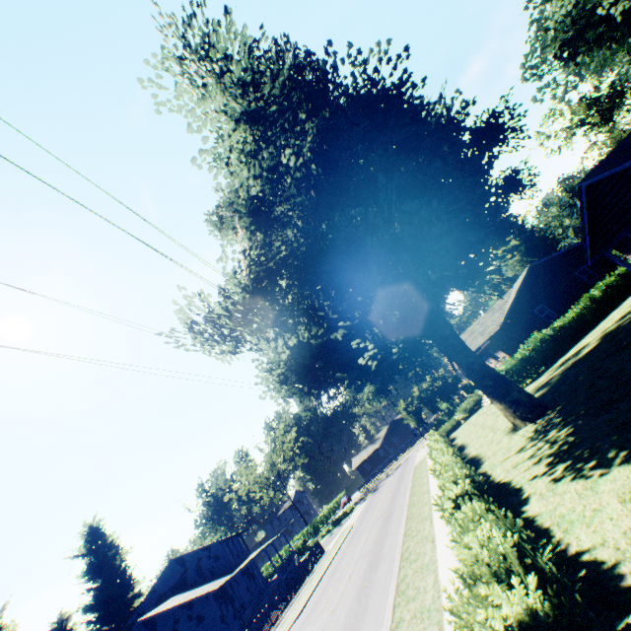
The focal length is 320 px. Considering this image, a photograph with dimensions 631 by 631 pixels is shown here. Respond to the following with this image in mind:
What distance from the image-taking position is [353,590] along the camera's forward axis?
15180mm

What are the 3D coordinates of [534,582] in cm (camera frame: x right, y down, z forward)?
(311, 378, 448)

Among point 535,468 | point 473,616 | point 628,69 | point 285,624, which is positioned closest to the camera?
point 473,616

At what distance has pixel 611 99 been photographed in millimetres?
38906

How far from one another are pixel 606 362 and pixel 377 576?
14.4 metres

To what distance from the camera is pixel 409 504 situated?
20.9 m

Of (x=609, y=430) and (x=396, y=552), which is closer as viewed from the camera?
(x=609, y=430)

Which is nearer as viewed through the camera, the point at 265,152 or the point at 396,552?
the point at 265,152

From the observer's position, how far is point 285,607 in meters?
23.5

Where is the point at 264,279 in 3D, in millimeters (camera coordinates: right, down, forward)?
(-2146, -1521, 13336)

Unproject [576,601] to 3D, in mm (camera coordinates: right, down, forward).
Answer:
(3619, 3975, 4379)

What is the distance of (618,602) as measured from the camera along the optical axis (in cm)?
478

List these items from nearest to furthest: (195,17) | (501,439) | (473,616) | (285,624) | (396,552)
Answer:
(473,616)
(195,17)
(396,552)
(501,439)
(285,624)

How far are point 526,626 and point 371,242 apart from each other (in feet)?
28.1

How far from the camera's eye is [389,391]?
2389 centimetres

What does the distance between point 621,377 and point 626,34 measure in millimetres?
21179

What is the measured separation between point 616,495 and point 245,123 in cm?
1498

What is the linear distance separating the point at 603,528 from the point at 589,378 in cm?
1105

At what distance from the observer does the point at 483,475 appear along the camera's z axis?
47.9 feet

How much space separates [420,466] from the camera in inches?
1231

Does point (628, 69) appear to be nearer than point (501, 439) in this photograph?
No

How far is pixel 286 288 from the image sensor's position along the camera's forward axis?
46.0 feet

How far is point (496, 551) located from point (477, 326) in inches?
1235
